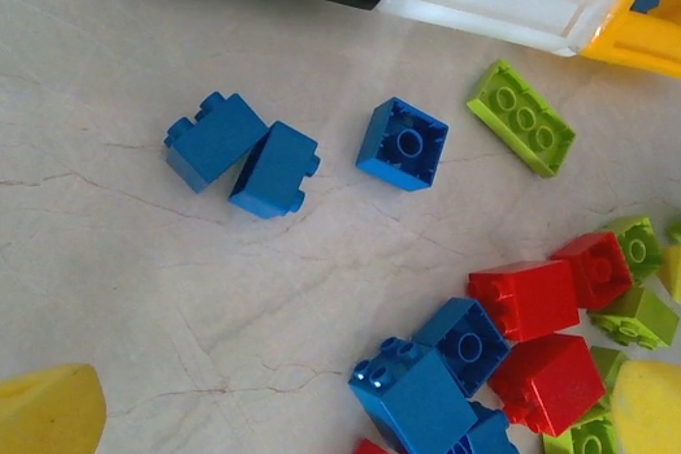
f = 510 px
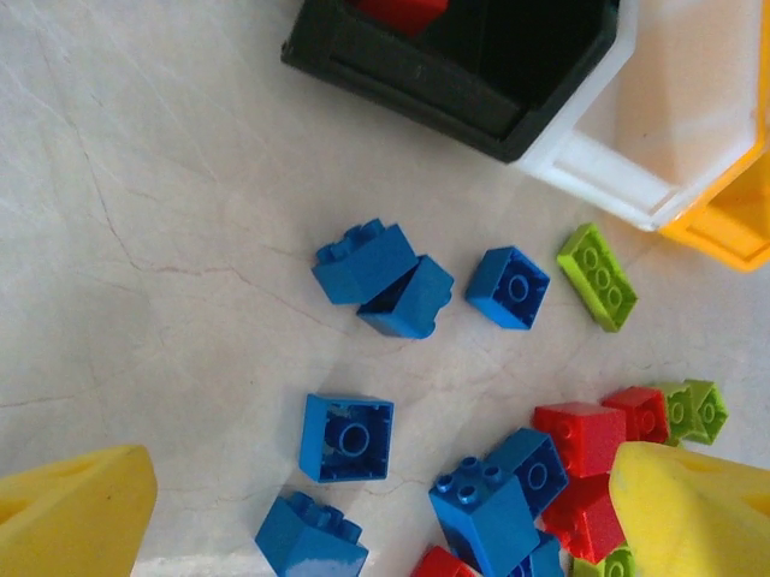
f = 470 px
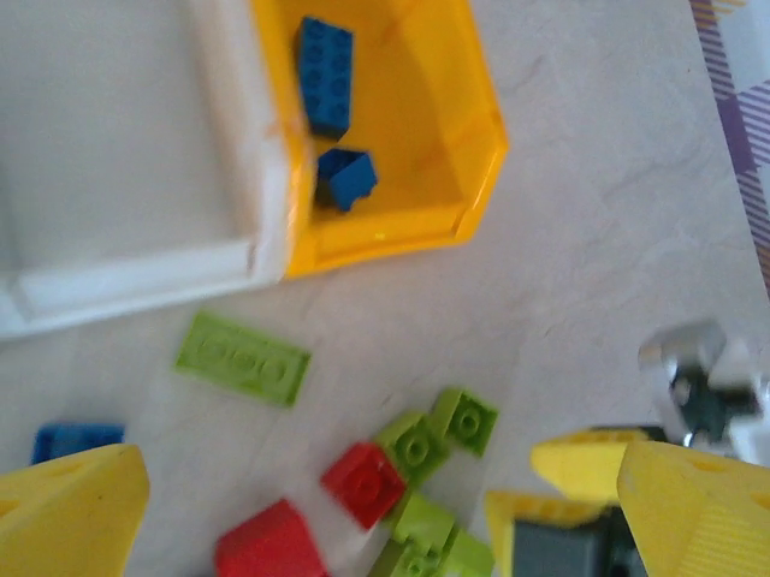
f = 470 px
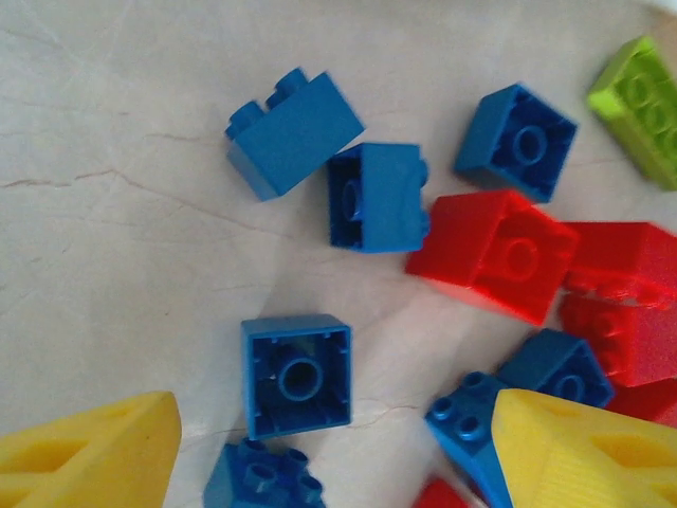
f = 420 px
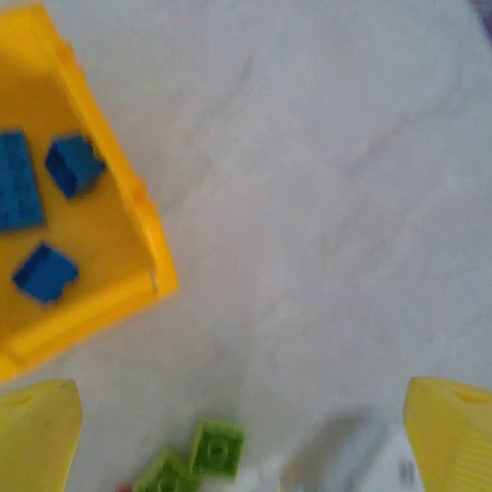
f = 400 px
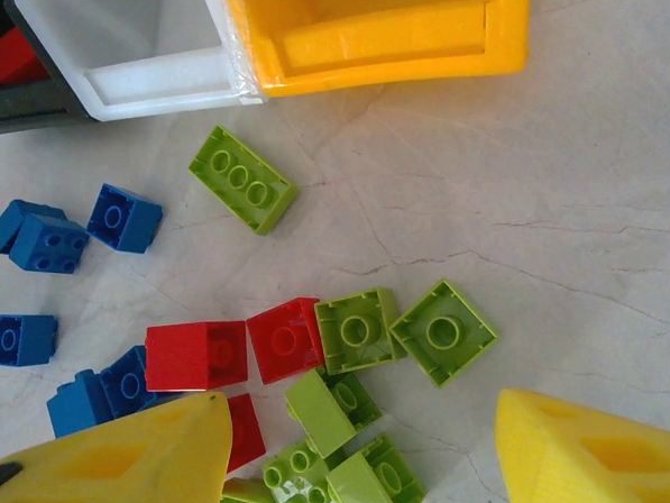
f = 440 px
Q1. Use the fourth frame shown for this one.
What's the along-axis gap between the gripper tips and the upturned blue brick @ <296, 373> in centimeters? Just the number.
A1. 3.3

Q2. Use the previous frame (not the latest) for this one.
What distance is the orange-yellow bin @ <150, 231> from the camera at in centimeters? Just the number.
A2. 21.9

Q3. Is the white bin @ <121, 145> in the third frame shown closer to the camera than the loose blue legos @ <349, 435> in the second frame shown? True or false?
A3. false

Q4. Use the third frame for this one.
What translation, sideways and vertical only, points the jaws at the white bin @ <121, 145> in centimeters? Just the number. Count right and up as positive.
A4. [-13.1, 3.4]

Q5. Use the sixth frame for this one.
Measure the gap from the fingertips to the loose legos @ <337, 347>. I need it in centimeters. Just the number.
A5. 10.5

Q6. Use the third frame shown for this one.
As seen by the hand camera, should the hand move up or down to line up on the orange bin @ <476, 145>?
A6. up

